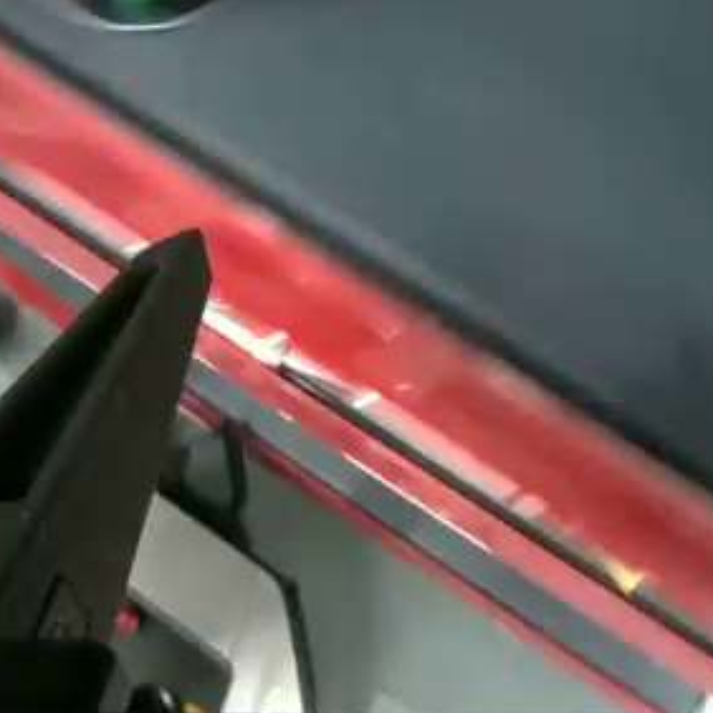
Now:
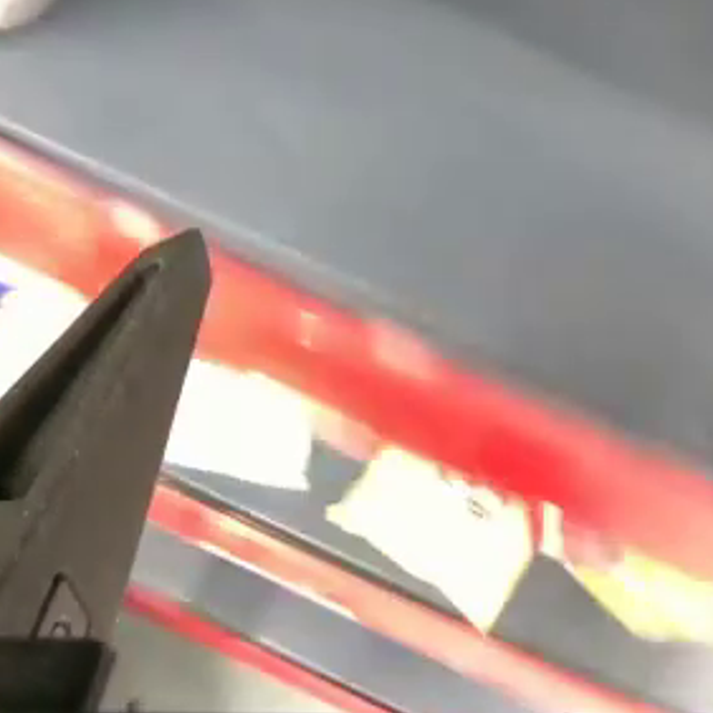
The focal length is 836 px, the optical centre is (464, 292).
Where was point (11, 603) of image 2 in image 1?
on the gripper
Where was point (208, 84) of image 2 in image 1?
[408, 80]
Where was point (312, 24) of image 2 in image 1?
[543, 2]
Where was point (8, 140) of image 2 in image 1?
[178, 139]
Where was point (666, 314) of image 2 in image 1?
out of view
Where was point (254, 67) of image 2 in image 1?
[465, 59]
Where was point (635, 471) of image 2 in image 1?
out of view
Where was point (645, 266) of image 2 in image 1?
out of view
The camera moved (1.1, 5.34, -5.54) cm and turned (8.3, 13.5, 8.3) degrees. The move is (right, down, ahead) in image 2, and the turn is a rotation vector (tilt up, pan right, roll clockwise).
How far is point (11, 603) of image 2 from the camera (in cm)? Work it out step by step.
Same point in image 1: it moves with the camera, so can't triangulate
Depth by eye ≈ 7.1 cm
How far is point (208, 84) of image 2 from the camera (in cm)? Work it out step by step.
Same point in image 1: (408, 80)
Lens distortion: small
With the camera's turn undone = (408, 80) rotated by (-8.3, -13.5, -8.3) degrees = (185, 223)
Shift in y = 223 − 84 = 139 px
Pixels from centre = 223 − 292 = -69 px
Depth = (focal length × move down − pixels from centre × move ahead) ÷ shift = (836 × 5.34 − (-69) × (-5.54)) ÷ 139 = (4464.24 − 382.26) ÷ 139 = 4081.98 ÷ 139 = 29.4 cm
